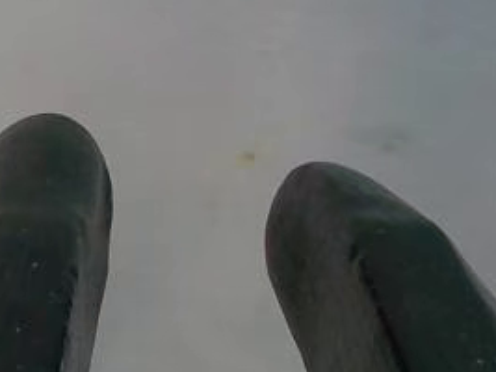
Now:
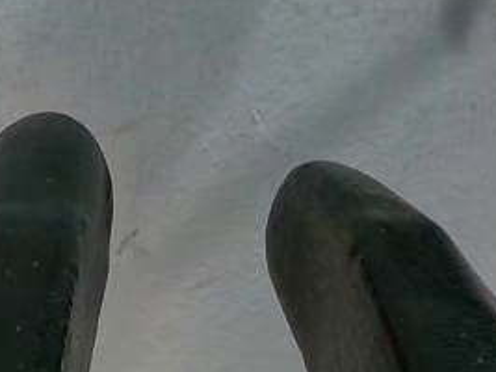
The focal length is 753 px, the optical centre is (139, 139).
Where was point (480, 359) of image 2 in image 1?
on the gripper
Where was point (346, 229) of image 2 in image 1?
on the gripper
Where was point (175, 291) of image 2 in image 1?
out of view
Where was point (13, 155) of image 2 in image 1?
on the gripper
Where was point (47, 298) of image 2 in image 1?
on the gripper
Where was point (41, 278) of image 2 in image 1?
on the gripper
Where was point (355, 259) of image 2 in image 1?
on the gripper
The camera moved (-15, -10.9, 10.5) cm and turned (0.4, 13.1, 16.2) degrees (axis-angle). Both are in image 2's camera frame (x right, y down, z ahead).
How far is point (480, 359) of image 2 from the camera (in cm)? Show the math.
In image 1: it moves with the camera, so can't triangulate
Depth ~ 6.2 cm
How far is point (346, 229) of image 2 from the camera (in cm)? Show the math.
In image 1: it moves with the camera, so can't triangulate
Depth ~ 8.0 cm
